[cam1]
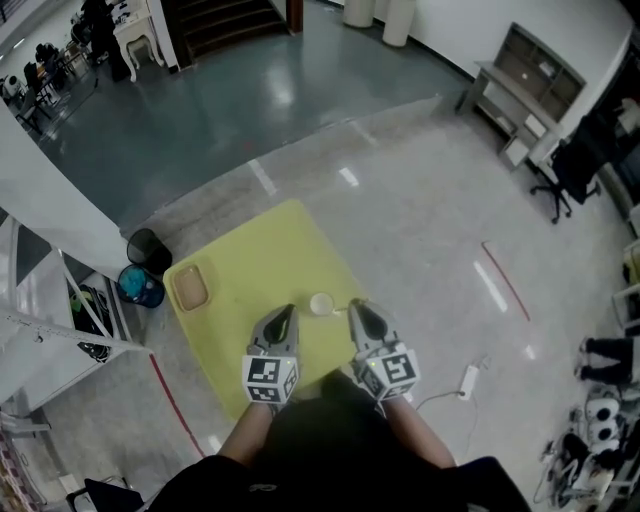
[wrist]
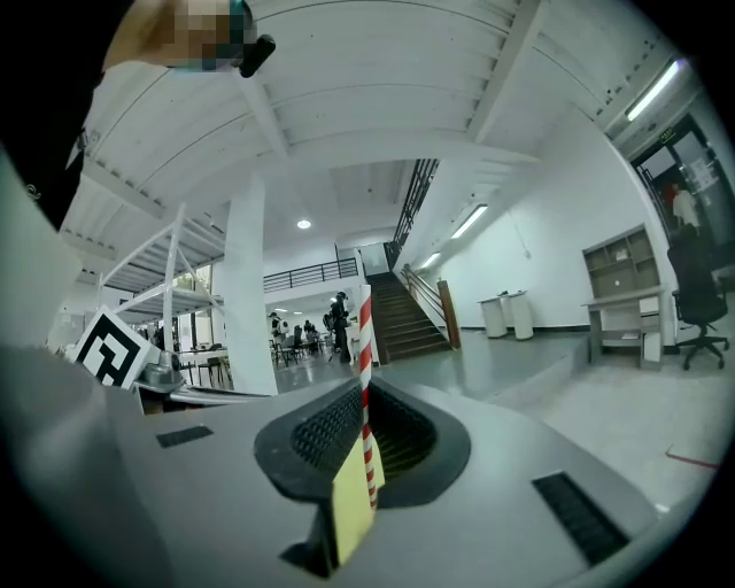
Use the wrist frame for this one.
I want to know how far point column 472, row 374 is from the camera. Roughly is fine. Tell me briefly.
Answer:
The camera depth at point column 472, row 374 is 1.7 m.
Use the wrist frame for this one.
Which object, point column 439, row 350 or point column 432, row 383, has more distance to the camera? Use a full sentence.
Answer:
Depth comparison of point column 439, row 350 and point column 432, row 383: the farther is point column 439, row 350.
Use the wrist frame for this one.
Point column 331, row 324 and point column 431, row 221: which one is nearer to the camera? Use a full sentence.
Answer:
Comparing point column 331, row 324 with point column 431, row 221, the nearer to the camera is point column 431, row 221.
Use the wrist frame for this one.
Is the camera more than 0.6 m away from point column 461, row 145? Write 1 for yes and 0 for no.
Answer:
1
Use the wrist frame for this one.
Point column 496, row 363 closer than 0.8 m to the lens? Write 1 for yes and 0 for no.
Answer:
0
